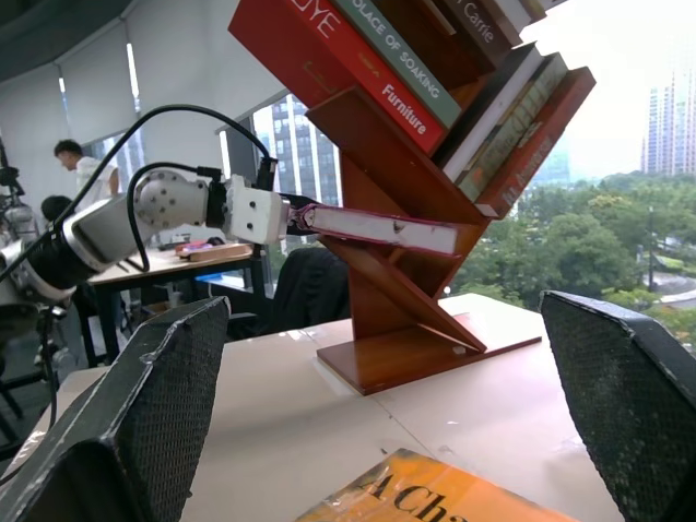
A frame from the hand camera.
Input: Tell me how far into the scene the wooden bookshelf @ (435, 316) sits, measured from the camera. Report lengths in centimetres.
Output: 52.4
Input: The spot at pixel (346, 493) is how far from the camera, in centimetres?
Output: 29.3
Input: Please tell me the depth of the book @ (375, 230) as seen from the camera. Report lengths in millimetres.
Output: 416
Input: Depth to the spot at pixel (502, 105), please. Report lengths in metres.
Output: 0.448
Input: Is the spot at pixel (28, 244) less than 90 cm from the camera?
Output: yes
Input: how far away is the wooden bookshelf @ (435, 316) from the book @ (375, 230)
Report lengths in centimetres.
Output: 16.4
